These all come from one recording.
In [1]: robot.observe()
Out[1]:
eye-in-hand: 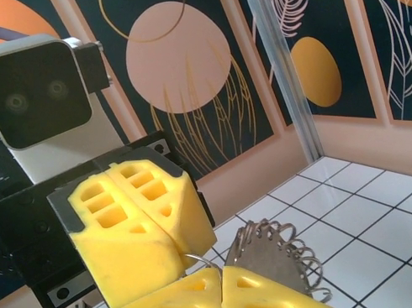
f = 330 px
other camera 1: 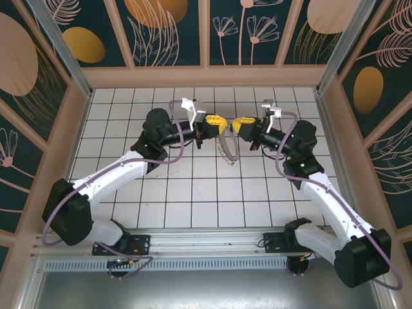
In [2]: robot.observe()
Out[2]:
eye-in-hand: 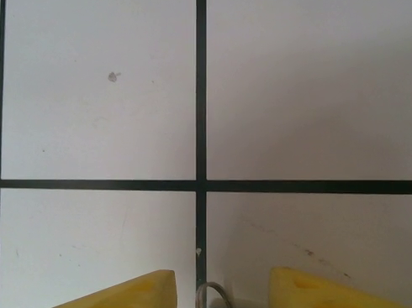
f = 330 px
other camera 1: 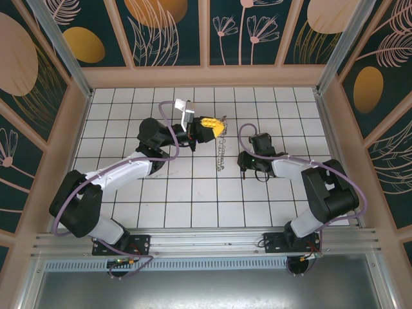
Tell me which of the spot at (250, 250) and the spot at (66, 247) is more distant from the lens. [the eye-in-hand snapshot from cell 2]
the spot at (66, 247)
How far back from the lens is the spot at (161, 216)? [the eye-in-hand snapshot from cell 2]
roughly 11.7 cm
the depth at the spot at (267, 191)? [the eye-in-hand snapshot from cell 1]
roughly 93.0 cm
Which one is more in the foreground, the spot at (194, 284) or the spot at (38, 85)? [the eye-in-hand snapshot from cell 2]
the spot at (194, 284)
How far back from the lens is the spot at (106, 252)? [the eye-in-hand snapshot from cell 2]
roughly 12.6 cm
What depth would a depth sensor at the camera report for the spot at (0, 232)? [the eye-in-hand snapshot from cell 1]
roughly 14.8 cm
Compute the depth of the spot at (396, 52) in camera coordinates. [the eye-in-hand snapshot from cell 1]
roughly 58.8 cm
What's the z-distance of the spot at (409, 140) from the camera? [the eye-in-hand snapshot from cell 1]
roughly 65.3 cm
